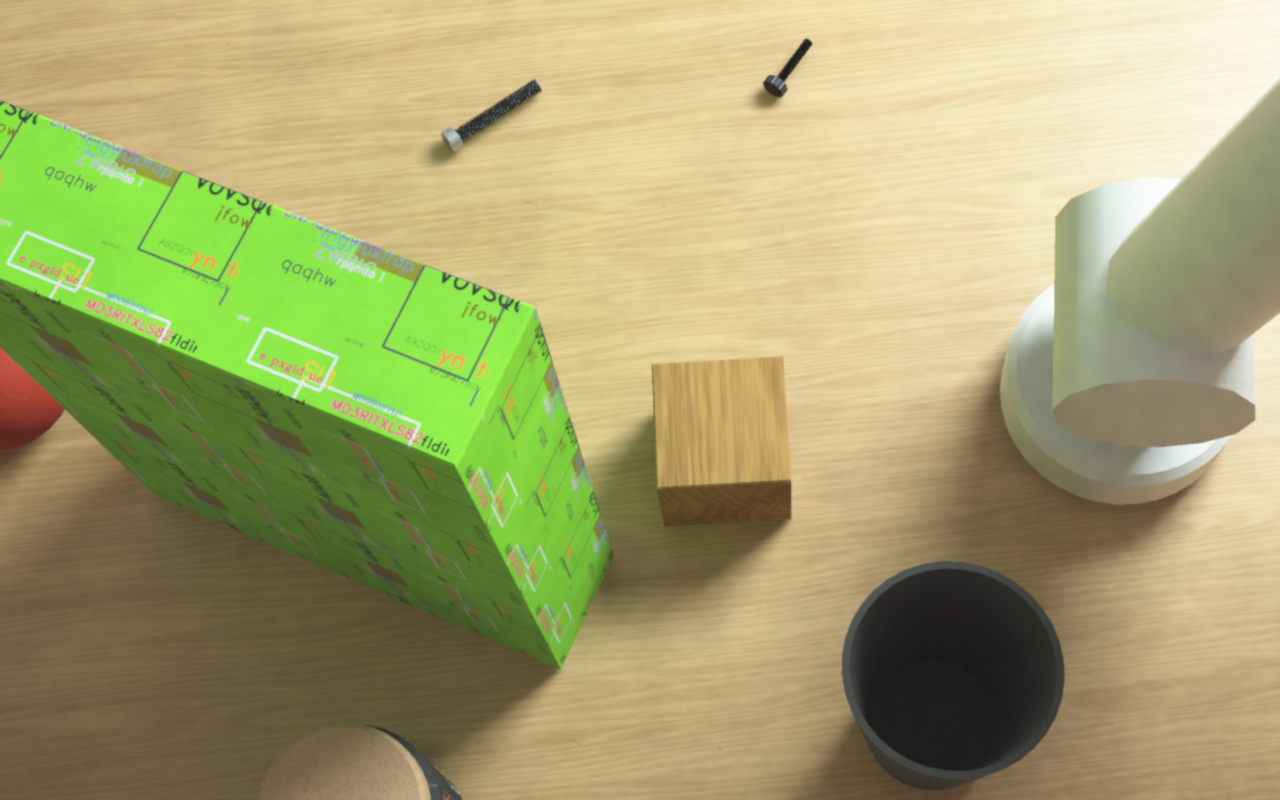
Seen from the camera, the box @ 301,385 lies at a depth of 587 millimeters.
The estimated depth of the cube @ 721,441 from the camera is 815 millimeters.
The cup @ 951,673 is at a depth of 827 millimeters.
Depth comparison of the bolt @ 778,81 and the point at 1259,227: the farther is the bolt @ 778,81.
From the viewpoint of this photo, the point at 136,481 is 889 millimeters away.
Relative to the camera, the point at 935,699 sits at a depth of 823 millimeters.
The 3D distance between the cup @ 951,673 and the bolt @ 778,81 comes to 299 millimeters.
